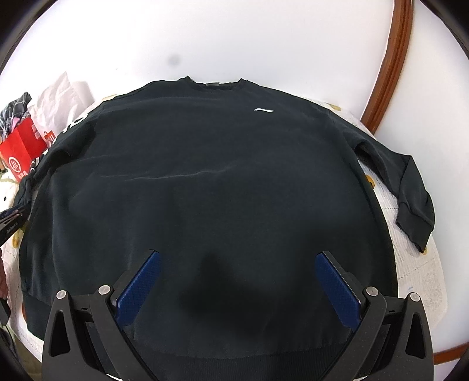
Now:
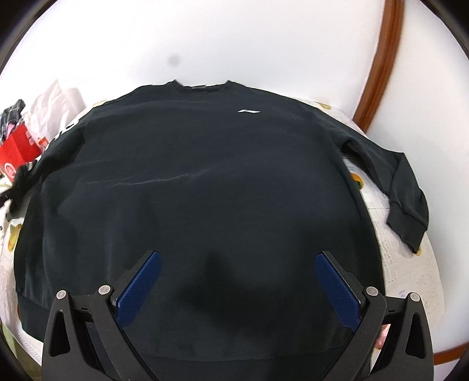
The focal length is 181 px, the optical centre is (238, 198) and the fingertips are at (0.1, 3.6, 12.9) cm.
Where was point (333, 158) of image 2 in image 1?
[347, 159]
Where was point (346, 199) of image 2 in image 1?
[360, 199]
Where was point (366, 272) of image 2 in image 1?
[380, 268]
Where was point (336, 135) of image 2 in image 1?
[350, 137]
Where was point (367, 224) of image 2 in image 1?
[380, 223]
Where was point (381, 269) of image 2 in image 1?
[394, 265]
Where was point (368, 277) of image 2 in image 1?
[380, 274]
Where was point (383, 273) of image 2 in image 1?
[395, 269]
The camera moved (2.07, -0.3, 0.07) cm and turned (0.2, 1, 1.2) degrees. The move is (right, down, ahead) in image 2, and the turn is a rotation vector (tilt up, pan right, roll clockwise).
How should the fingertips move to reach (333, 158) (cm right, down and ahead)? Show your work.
Same point in image 1: (347, 159)
Lens distortion: too large to triangulate
Estimated depth ≈ 24.6 cm
Right of the camera ≈ 14.6 cm
Down from the camera ≈ -6.2 cm
Offset = (right, down, depth) − fingertips = (14.6, -6.2, 24.6) − (0.1, 3.6, 12.9) = (14.5, -9.8, 11.7) cm
Between the fingers? no
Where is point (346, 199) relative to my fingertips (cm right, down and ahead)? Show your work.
Same point in image 1: (360, 199)
Lens distortion: too large to triangulate
Estimated depth ≈ 20.8 cm
Right of the camera ≈ 14.3 cm
Down from the camera ≈ 0.1 cm
Offset = (right, down, depth) − fingertips = (14.3, 0.1, 20.8) − (0.1, 3.6, 12.9) = (14.2, -3.5, 7.9) cm
Between the fingers? no
